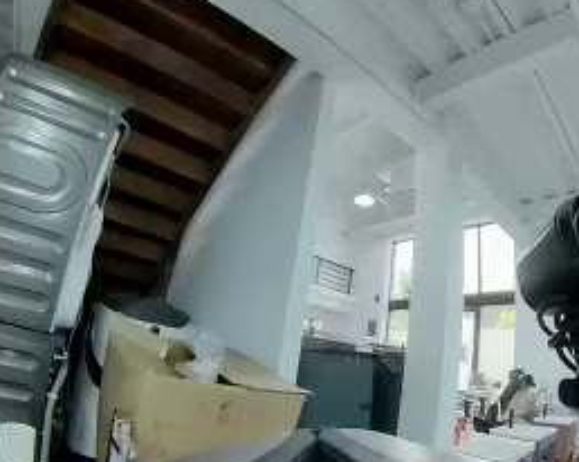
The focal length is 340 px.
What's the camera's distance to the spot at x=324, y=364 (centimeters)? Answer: 153.0 centimeters.
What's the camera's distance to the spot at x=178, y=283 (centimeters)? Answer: 261.4 centimeters.
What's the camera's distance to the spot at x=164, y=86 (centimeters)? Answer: 185.6 centimeters.
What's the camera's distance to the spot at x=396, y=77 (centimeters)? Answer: 183.1 centimeters.
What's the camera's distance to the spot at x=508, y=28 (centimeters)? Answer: 150.8 centimeters.
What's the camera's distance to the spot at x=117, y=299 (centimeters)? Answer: 168.5 centimeters.
